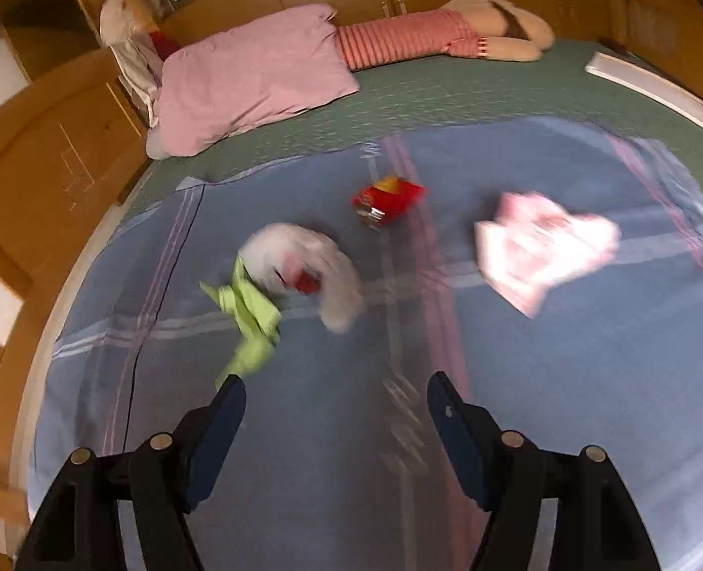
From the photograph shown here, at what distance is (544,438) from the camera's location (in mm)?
162

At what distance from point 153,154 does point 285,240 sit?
78.6 centimetres

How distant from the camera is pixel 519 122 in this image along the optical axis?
1.264ft

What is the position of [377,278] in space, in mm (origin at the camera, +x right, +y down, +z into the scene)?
(24, -7, 280)

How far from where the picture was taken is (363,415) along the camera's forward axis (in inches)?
8.28

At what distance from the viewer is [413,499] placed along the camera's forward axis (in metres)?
0.165

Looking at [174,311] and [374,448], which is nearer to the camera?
[374,448]

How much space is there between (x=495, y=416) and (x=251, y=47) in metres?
0.907

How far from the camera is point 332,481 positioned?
185 mm

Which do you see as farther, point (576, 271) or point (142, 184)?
point (142, 184)

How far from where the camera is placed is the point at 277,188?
1.388 ft

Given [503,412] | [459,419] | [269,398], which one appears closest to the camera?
[459,419]

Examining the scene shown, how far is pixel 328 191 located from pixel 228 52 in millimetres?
639

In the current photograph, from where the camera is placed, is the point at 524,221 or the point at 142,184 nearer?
the point at 524,221

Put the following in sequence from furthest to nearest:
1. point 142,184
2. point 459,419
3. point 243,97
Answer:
point 142,184, point 243,97, point 459,419

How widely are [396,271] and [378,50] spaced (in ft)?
2.433

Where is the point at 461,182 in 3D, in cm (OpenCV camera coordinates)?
(12.7, -11.8, 32.9)

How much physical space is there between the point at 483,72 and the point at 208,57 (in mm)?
712

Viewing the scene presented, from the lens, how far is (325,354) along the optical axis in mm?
248

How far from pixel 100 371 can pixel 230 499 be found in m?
0.265

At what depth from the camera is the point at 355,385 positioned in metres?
0.225

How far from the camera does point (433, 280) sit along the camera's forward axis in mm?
263

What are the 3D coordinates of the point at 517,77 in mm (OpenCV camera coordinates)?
(381, -476, 518)
